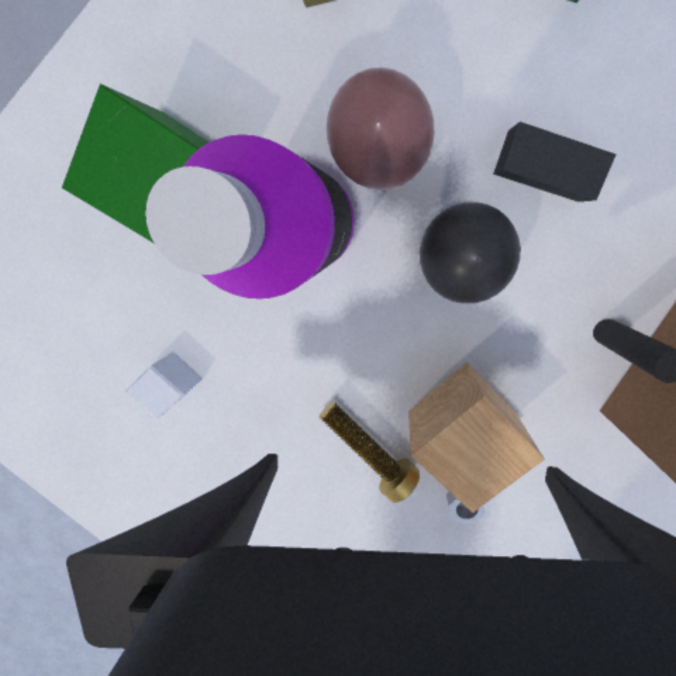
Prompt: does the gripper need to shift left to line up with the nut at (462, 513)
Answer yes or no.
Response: No

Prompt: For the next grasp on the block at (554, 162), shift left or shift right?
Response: Right

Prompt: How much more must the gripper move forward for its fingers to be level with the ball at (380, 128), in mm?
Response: About 80mm

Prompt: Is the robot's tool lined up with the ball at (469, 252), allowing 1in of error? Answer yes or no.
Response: No

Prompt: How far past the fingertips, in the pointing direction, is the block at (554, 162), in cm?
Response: About 11.4cm

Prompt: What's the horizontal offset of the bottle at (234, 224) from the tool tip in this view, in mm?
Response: Left: 53mm

